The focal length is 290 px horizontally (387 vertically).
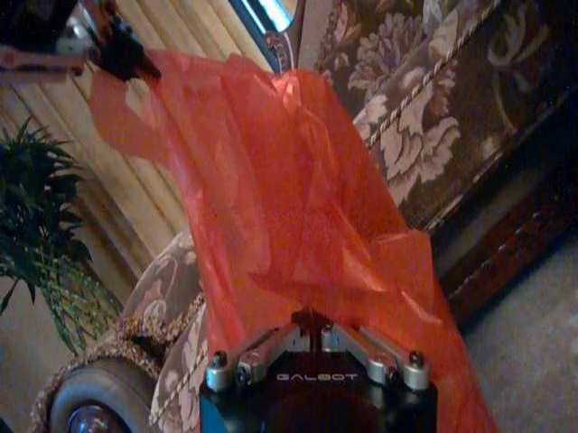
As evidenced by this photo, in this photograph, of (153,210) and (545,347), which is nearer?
(545,347)

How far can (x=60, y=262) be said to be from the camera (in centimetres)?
163.2

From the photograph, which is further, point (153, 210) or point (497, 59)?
point (153, 210)

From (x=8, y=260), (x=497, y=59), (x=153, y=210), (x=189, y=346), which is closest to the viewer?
(x=497, y=59)

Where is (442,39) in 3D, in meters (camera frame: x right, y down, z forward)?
(0.281, -0.258, 0.548)

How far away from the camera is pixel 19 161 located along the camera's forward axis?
60.63 inches

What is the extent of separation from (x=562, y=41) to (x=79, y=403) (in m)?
1.189

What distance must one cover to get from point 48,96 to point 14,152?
2.668 ft

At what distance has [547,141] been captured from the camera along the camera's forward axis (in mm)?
574

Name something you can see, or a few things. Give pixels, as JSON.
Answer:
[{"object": "garbage bag", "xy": [271, 198]}]

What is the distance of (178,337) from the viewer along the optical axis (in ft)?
2.452

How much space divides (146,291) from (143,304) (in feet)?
0.091

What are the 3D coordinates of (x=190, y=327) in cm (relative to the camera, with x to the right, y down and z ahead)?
(-24.7, 19.1, 70.5)

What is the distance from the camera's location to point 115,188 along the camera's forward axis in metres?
2.240

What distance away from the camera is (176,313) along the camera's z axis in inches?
30.20

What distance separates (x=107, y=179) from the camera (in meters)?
2.230

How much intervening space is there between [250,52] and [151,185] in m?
1.062

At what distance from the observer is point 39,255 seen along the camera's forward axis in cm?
159.0
